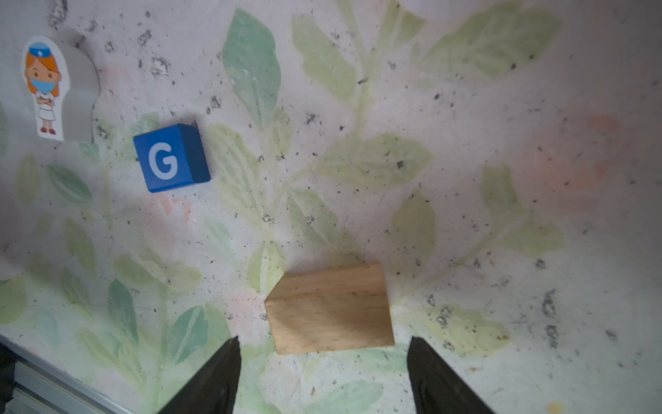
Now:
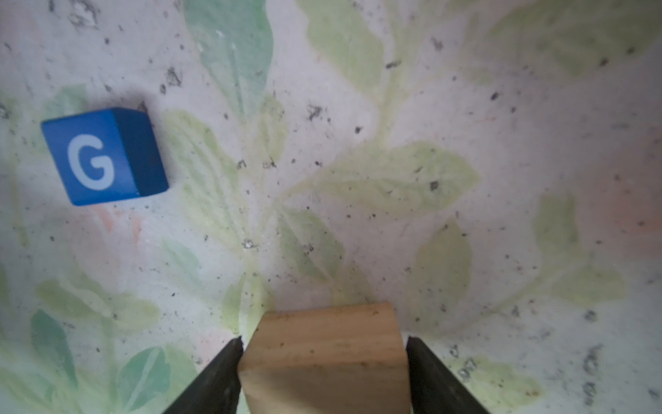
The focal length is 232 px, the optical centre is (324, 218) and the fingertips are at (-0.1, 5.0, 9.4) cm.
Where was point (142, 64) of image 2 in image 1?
[195, 95]
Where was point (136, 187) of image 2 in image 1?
[191, 176]
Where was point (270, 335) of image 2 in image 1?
[287, 284]
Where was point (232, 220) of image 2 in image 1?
[255, 200]
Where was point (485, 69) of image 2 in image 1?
[428, 78]
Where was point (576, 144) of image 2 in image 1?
[503, 126]
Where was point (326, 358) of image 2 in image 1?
[327, 291]
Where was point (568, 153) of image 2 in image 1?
[498, 133]
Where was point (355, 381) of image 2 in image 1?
[349, 308]
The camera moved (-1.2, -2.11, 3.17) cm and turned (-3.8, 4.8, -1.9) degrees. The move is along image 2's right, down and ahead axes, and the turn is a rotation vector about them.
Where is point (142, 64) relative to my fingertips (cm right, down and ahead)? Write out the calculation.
In image 1: (195, 95)
Lens distortion: small
Corrected for the turn = (195, 95) rotated by (3.8, -4.8, 1.9) degrees = (167, 62)
Parallax in x = 167 − 142 = 25 px
Pixels from centre = 167 − 324 = -157 px
Depth = (focal length × move right − pixels from centre × move ahead) / parallax = (232 × (-1.2) − (-157) × 3.17) / 25 = (-278.4 − (-497.69)) / 25 = 219.29 / 25 = 8.8 cm
Right of the camera ≈ -6.9 cm
Down from the camera ≈ -5.5 cm
Offset = (right, down, depth) − fingertips = (-6.9, -5.5, 8.8) − (-0.1, 5.0, 9.4) = (-6.8, -10.5, -0.6) cm
Between the fingers? no
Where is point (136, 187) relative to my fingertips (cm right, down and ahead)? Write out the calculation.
In image 1: (191, 176)
Lens distortion: small
Corrected for the turn = (191, 176) rotated by (3.8, -4.8, 1.9) degrees = (163, 152)
Parallax in y = 152 − 187 = -35 px
Pixels from centre = 152 − 218 = -66 px
Depth = (focal length × move down − pixels from centre × move ahead) / parallax = (232 × (-2.11) − (-66) × 3.17) / (-35) = (-489.52 − (-209.22)) / (-35) = -280.3 / (-35) = 8.0 cm
Right of the camera = (x − centre x) × depth / focal length = (136 − 324) × 8.0 / 232 = -6.5 cm
Down from the camera = (y − centre y) × depth / focal length = (187 − 218) × 8.0 / 232 = -1.1 cm
Offset = (right, down, depth) − fingertips = (-6.5, -1.1, 8.0) − (-0.1, 5.0, 9.4) = (-6.4, -6.1, -1.4) cm
Between the fingers? no
